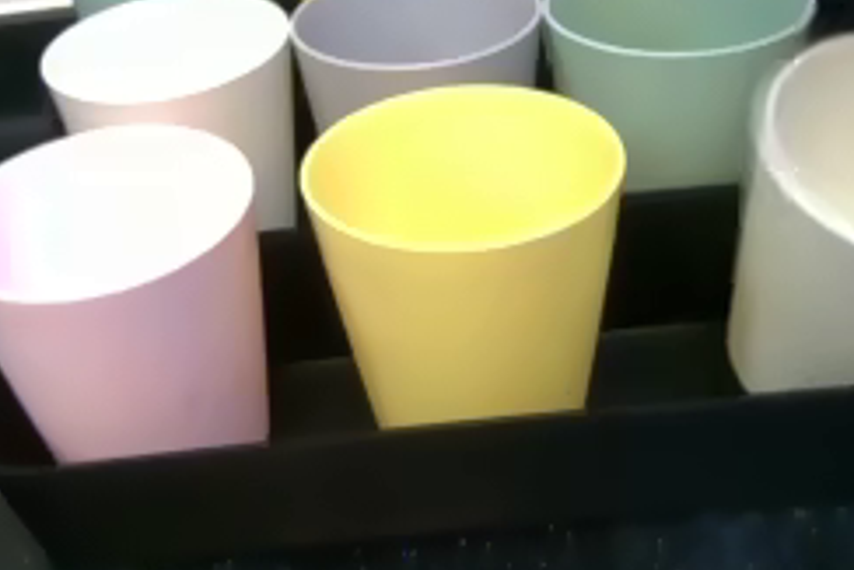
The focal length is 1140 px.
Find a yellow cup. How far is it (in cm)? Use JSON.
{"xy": [460, 176], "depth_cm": 29.8}
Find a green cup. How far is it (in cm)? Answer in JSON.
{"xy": [677, 22], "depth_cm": 36.9}
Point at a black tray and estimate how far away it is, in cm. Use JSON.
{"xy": [677, 449], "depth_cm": 26.9}
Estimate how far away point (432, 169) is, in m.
0.297
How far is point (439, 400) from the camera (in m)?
0.268
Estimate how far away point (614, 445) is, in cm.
26.7
